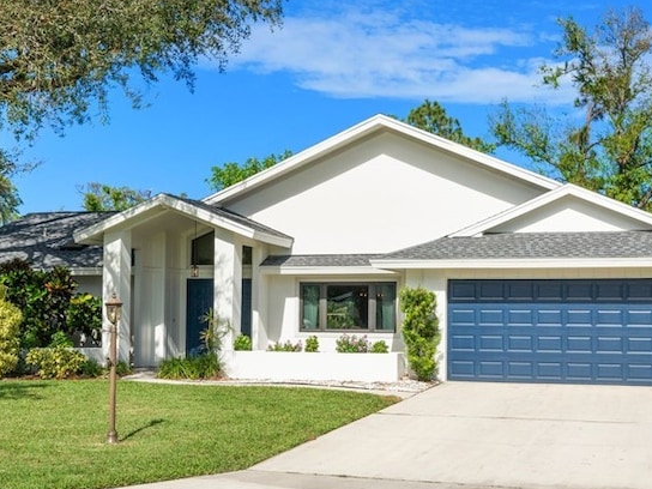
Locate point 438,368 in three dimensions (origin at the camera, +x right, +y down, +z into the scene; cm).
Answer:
(253, 280, 1830)

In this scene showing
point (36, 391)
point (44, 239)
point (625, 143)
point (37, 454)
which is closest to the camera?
point (37, 454)

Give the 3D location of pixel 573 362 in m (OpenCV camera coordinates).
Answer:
(5.37, 2.56, 17.40)

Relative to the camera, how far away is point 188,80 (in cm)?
2483

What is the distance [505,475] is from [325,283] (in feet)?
39.9

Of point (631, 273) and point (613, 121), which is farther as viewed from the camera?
point (613, 121)

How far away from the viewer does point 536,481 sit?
8873 millimetres

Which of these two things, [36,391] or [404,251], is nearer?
[36,391]

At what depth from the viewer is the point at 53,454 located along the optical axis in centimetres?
993

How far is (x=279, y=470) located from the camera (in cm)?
952

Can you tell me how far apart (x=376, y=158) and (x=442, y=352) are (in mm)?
6009

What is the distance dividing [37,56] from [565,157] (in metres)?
24.5

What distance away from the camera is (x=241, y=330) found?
20.6m

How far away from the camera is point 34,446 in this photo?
1044 cm

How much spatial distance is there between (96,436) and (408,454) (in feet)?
13.8

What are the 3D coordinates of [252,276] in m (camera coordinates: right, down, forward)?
(-1.84, 0.82, 20.93)

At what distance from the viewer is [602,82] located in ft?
115

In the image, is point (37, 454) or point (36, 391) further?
point (36, 391)

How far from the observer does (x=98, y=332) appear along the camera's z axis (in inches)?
802

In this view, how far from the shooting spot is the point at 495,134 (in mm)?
37943

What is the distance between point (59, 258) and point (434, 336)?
11019 mm

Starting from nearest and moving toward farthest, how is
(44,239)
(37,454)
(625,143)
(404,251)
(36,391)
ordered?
(37,454) < (36,391) < (404,251) < (44,239) < (625,143)

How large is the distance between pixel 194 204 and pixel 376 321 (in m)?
5.29
